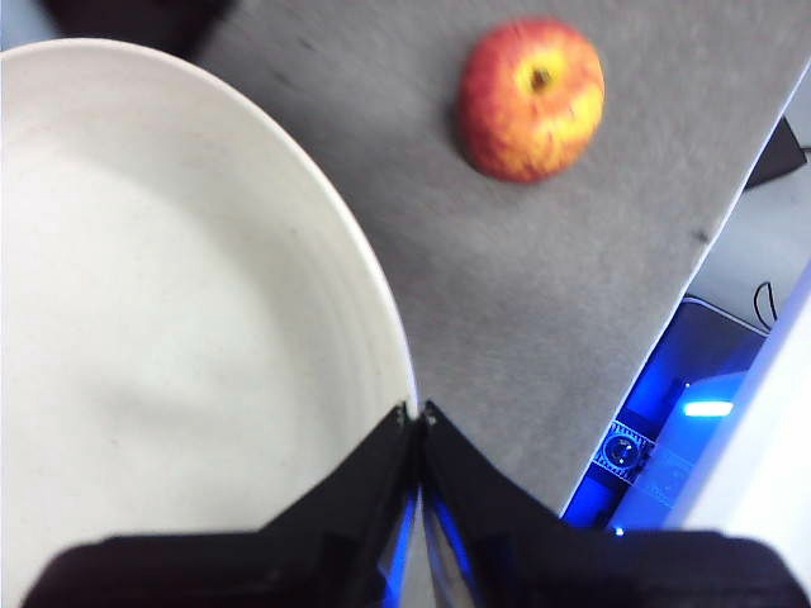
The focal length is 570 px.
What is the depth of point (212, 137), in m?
0.14
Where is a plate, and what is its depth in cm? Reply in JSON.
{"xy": [204, 338], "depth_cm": 17.0}
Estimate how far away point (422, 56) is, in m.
0.33
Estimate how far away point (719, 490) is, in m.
0.27
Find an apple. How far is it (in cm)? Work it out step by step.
Location: (530, 88)
Endpoints: (458, 100), (603, 100)
Size in the image = 603 - 458 = 145 px
Real size ≈ 7.2 cm
Depth = focal length × real size / size in the image = 570 × 7.2 / 145 = 28.3 cm
